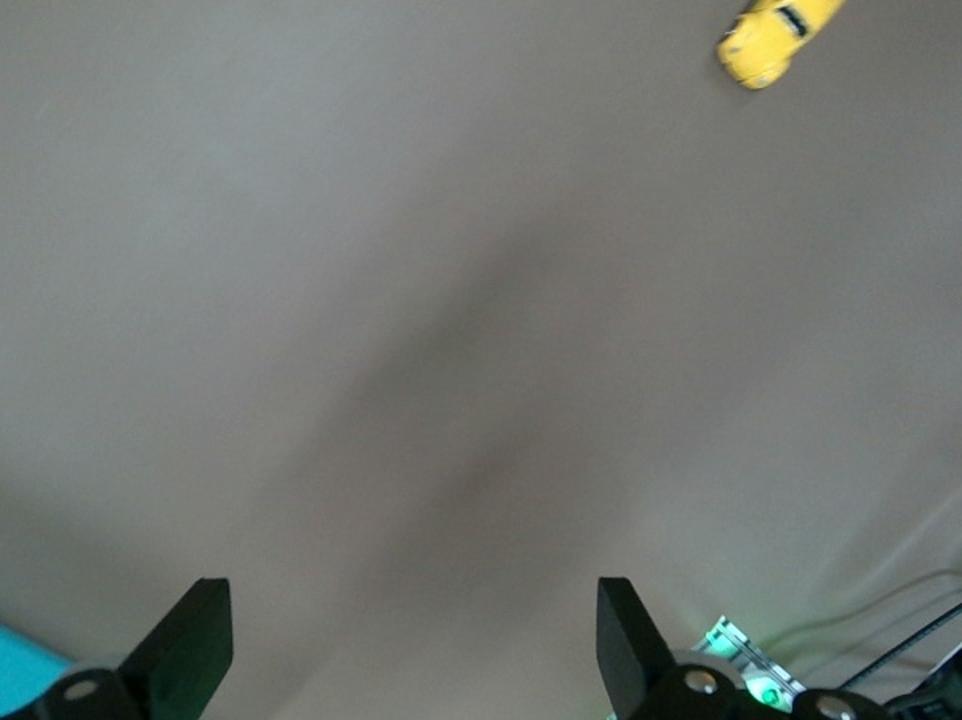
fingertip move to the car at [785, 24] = 23.5 centimeters to the right, 26.3 centimeters up, 27.8 centimeters forward
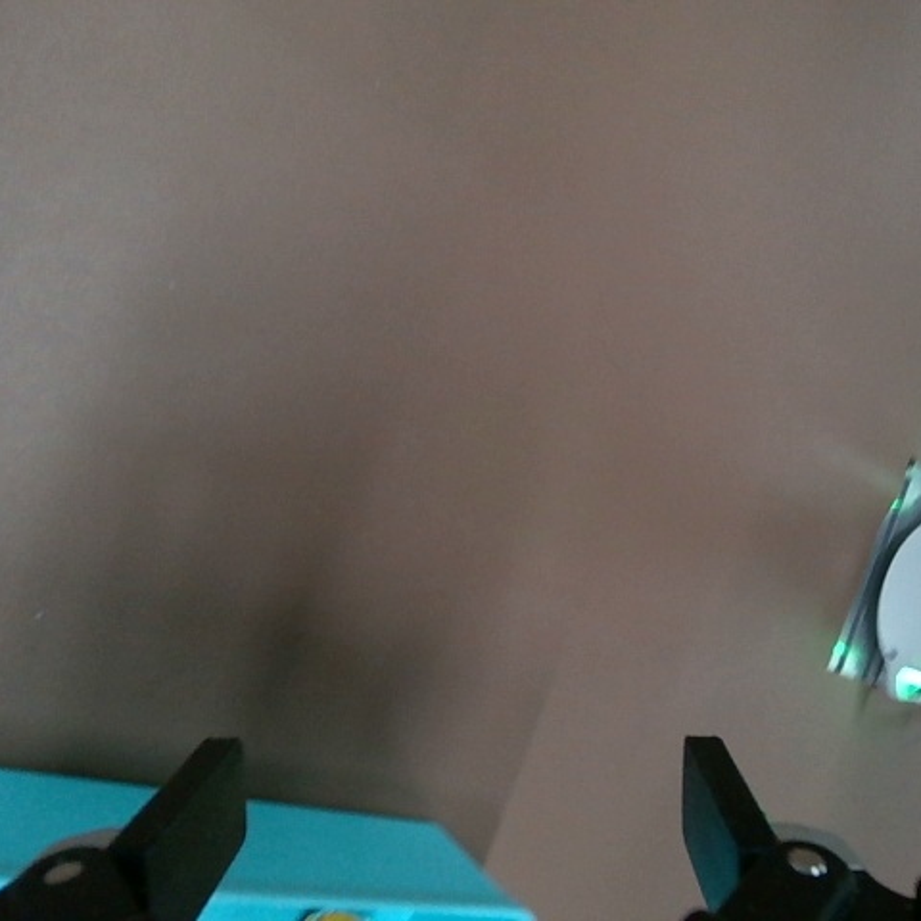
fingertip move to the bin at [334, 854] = 7.8 centimeters to the left, 14.7 centimeters down, 19.0 centimeters forward
